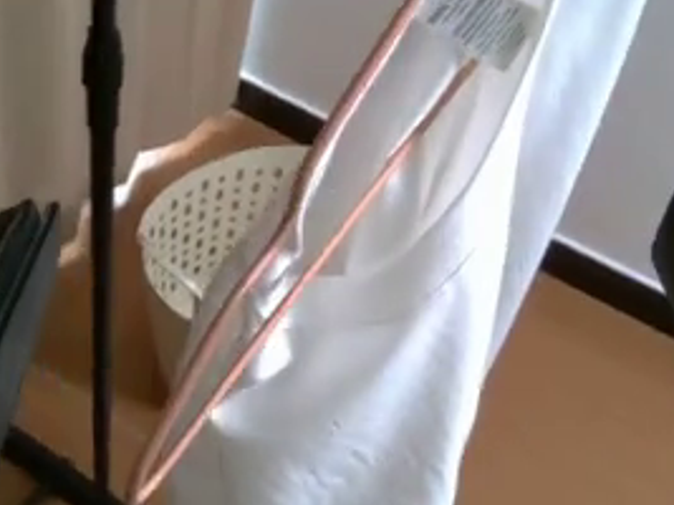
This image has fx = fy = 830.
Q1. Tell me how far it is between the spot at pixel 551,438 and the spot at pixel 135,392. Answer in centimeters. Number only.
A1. 73.2

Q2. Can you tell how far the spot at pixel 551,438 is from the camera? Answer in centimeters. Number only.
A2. 147.5

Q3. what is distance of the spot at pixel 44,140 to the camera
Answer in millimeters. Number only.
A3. 1316

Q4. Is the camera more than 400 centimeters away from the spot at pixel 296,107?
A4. No

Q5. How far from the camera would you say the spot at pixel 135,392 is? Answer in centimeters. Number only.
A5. 136.1

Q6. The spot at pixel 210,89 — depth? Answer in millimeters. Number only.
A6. 1750

